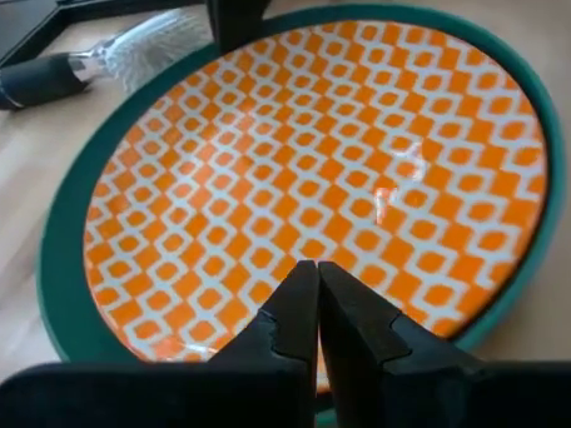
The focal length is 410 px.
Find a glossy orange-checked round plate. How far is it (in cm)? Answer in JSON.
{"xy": [347, 145], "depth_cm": 20.7}
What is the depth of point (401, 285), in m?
0.151
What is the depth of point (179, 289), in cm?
18.2
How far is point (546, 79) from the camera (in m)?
0.217
